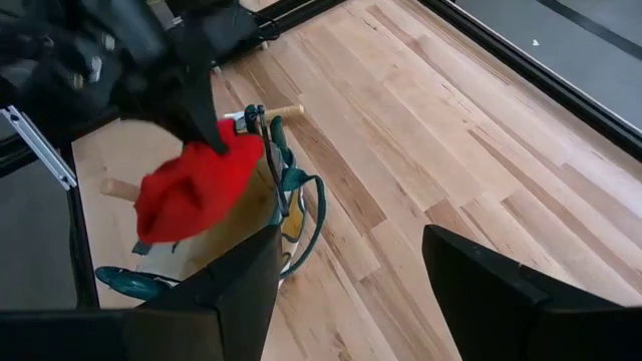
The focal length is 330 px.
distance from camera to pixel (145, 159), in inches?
Depth: 22 in.
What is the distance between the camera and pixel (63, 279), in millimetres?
Approximately 489 mm.
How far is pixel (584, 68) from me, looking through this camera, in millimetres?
Roughly 1571 mm.
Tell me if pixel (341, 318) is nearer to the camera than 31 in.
yep
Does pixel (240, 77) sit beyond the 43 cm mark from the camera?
yep
